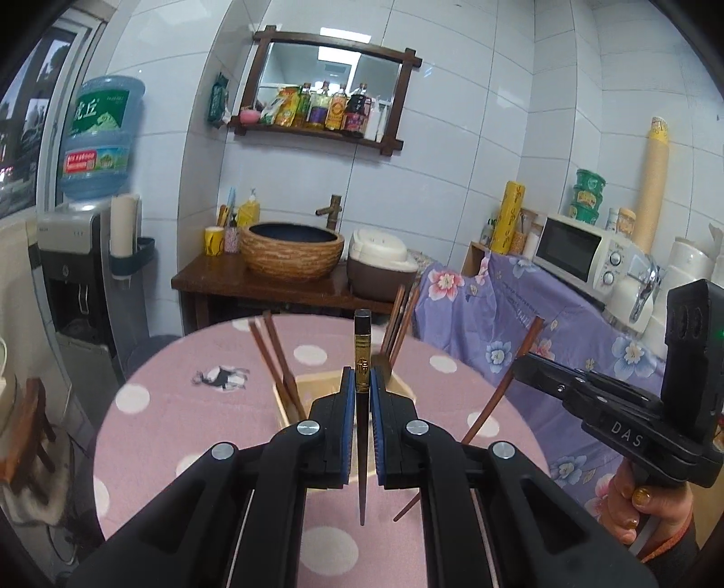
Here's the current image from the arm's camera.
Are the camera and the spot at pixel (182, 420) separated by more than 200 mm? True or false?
true
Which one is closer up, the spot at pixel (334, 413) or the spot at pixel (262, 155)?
spot at pixel (334, 413)
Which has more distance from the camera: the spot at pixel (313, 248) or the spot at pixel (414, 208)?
spot at pixel (414, 208)
